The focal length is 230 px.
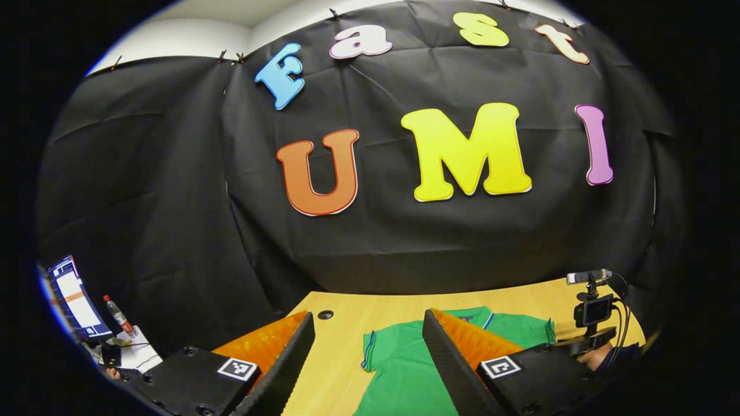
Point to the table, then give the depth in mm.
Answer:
(332, 372), 361 mm

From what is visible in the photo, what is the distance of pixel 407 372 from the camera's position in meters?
0.341

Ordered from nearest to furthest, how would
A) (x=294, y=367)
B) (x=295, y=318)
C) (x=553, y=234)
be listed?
(x=294, y=367) → (x=295, y=318) → (x=553, y=234)

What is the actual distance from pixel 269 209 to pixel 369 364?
0.632 meters

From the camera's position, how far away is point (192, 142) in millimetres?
575

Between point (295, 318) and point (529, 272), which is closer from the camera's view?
point (295, 318)

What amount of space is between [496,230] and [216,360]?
2.190 ft

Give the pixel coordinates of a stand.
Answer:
(589, 302)

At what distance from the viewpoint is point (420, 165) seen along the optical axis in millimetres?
604

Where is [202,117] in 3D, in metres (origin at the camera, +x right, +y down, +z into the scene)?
(-0.625, -0.406, 0.592)

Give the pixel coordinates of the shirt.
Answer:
(409, 394)

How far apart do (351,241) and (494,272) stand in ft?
1.562

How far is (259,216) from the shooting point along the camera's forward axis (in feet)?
2.378

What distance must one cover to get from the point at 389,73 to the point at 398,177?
38.9cm

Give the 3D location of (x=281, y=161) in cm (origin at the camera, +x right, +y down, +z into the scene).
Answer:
(-31.1, -19.2, 73.1)

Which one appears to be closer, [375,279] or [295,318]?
[295,318]

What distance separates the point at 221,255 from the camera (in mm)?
659

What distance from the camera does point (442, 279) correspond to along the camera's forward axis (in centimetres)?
64.7

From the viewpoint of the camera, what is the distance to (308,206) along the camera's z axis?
0.720 metres

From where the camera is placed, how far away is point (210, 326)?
1.837 feet
